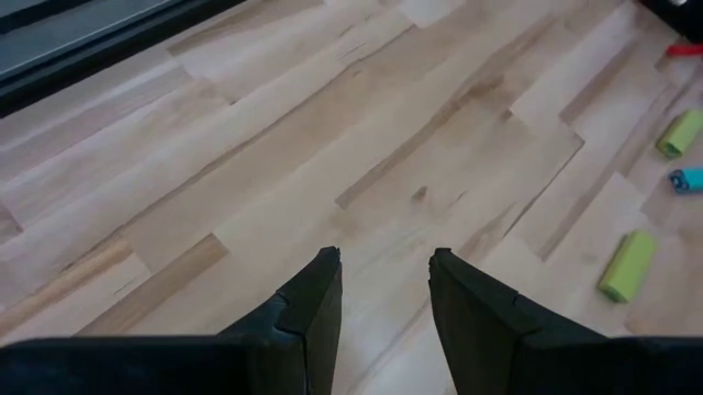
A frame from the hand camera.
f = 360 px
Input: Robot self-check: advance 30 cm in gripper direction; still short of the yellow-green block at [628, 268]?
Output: no
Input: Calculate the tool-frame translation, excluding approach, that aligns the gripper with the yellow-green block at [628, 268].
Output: right 25 cm; down 12 cm
